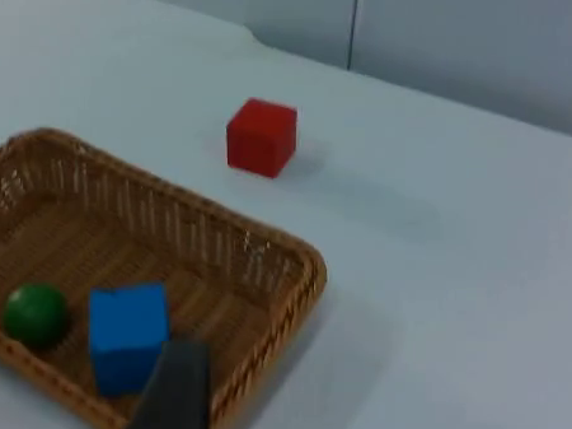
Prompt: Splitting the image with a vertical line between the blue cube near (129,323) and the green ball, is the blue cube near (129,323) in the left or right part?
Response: Right.

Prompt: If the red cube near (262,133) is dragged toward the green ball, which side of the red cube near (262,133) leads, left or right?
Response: Left.

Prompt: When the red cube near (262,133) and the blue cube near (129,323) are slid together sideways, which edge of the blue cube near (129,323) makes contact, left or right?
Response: Right.

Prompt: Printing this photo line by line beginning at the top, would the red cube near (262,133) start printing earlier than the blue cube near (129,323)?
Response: Yes.

